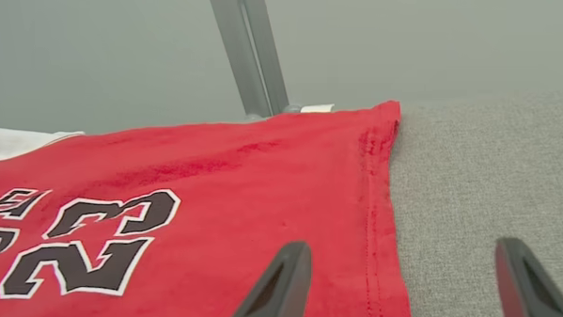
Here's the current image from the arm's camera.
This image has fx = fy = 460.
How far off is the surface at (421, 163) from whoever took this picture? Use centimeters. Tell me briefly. 31.0 cm or so.
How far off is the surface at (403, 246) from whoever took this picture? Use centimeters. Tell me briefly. 24.0 cm or so.
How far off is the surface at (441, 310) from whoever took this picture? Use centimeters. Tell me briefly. 19.9 cm or so.
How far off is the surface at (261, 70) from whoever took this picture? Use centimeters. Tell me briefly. 76.8 cm or so.
